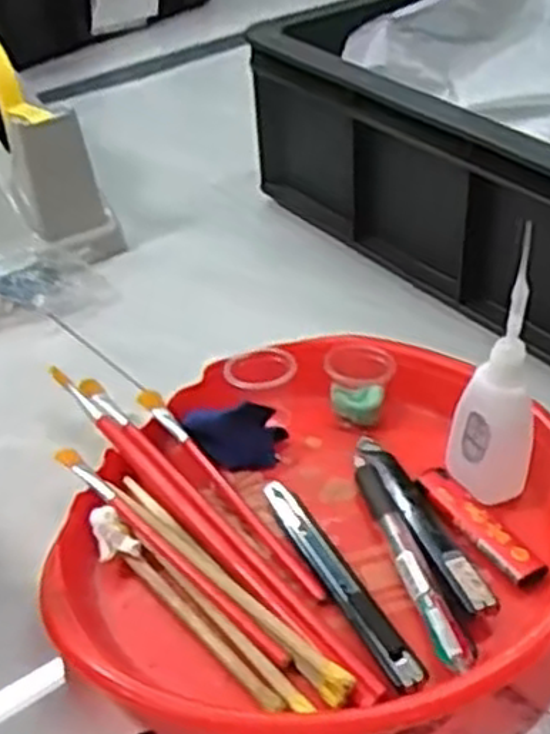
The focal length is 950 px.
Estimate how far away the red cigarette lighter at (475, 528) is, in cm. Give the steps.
Edges: (425, 472), (537, 581)
True span across the line of sight ≈ 7.4 cm
Apparent span = √((537 − 425)² + (581 − 472)²) = 156 px
Distance from the camera = focal length × true span / apparent span = 950 × 7.4 / 156 = 45.1 cm
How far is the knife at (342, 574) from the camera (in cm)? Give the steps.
Edges: (266, 483), (416, 688)
True span across the line of sight ≈ 11.4 cm
Apparent span = √((416 − 266)² + (688 − 483)²) = 254 px
Distance from the camera = focal length × true span / apparent span = 950 × 11.4 / 254 = 42.6 cm
